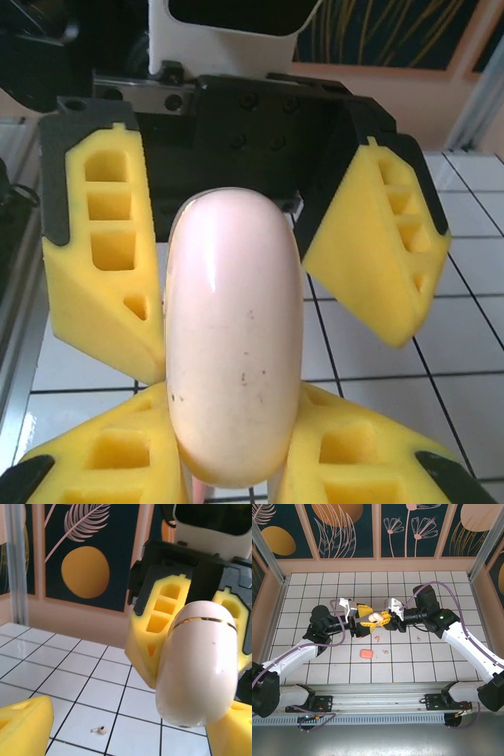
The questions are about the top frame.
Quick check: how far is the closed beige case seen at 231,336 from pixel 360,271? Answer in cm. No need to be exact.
Estimated: 9 cm.
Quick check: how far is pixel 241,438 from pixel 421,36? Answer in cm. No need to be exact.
Estimated: 76 cm.
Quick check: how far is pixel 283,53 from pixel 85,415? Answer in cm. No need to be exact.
Estimated: 35 cm.
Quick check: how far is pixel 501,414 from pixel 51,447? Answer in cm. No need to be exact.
Estimated: 47 cm.
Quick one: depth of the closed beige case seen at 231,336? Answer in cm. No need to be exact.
Depth: 6 cm.
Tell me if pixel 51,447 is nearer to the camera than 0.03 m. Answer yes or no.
no
